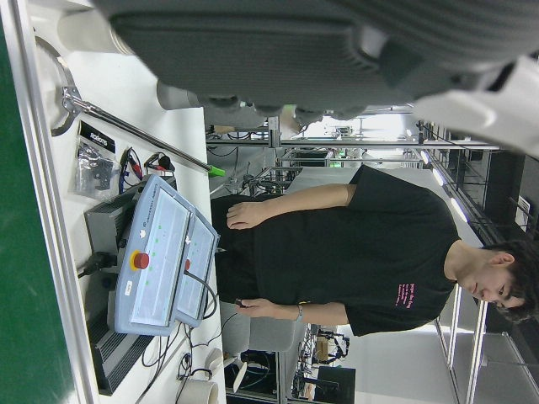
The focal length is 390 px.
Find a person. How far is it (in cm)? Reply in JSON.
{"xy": [354, 253], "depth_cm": 117.6}
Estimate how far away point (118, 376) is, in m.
0.739
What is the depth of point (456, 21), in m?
0.070
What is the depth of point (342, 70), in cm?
9.2
